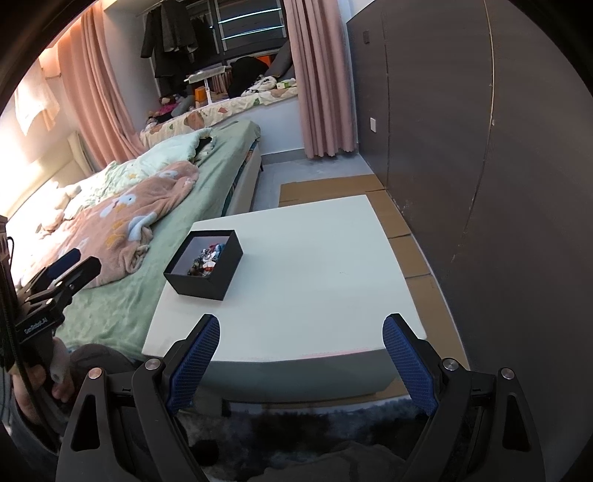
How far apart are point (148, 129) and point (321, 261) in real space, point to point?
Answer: 222.8cm
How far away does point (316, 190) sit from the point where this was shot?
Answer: Roughly 144.3cm from the viewpoint.
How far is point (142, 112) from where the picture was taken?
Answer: The depth is 160.1cm.
